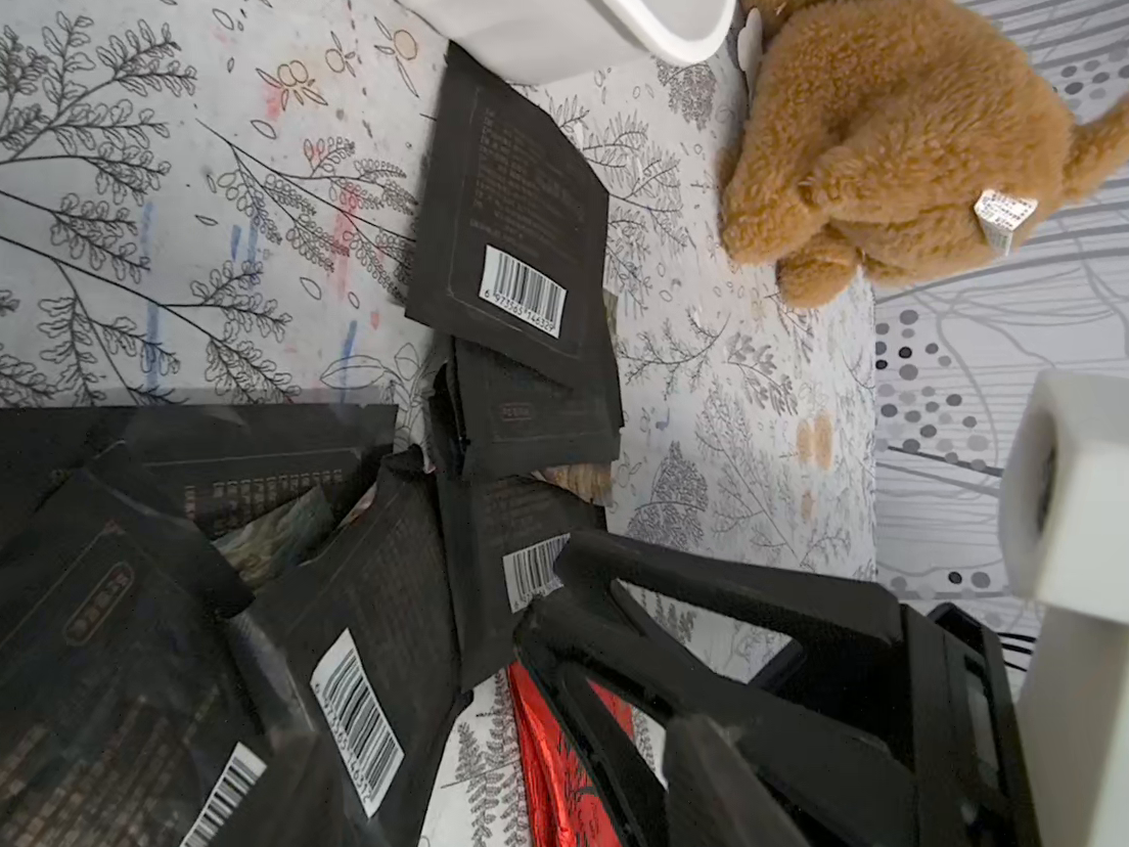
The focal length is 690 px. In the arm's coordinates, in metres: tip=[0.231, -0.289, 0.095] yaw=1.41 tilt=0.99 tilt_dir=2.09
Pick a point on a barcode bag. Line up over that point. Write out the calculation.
Barcode bag: pixel (516, 198)
Going straight down, the gripper lands at: (208, 646)
Error right in the picture ≈ 0.096 m
Error up in the picture ≈ 0.111 m
Picture right, in the arm's axes = (cos(yaw), sin(yaw)) = (cos(1.41), sin(1.41)) = (0.160, 0.987)
Picture up, in the arm's axes = (-sin(yaw), cos(yaw)) = (-0.987, 0.160)
Move = error right · picture right + error up · picture up = 0.096 · (0.160, 0.987) + 0.111 · (-0.987, 0.160) = (-0.094, 0.113) m
Target = tip + move = (0.231, -0.289) + (-0.094, 0.113) = (0.137, -0.176) m
Length of the move = √((-0.094)² + 0.113²) = 0.147 m
Already lined up (within 0.02 m)? 0.147 ≥ 0.02, so no
